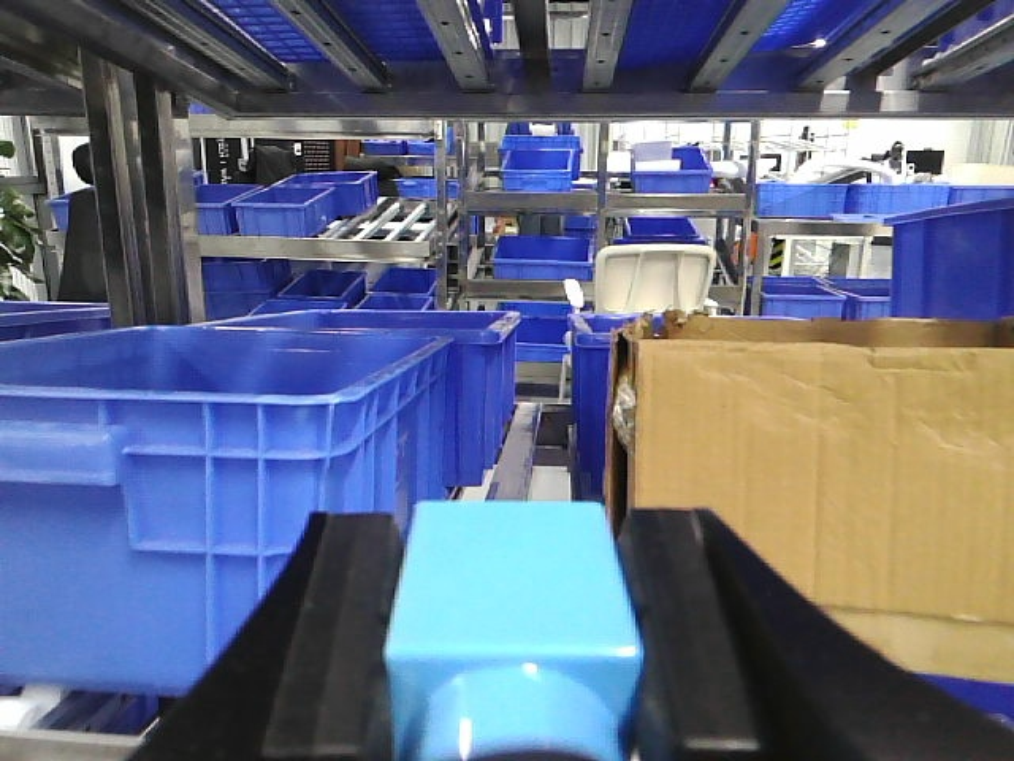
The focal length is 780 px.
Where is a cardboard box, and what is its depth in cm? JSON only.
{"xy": [850, 444], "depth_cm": 47.5}
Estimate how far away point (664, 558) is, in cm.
10.3
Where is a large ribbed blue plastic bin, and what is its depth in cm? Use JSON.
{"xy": [170, 455], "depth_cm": 40.0}
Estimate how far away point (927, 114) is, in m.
1.066
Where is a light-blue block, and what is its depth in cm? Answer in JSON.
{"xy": [512, 653], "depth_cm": 8.6}
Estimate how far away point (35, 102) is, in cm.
122.1
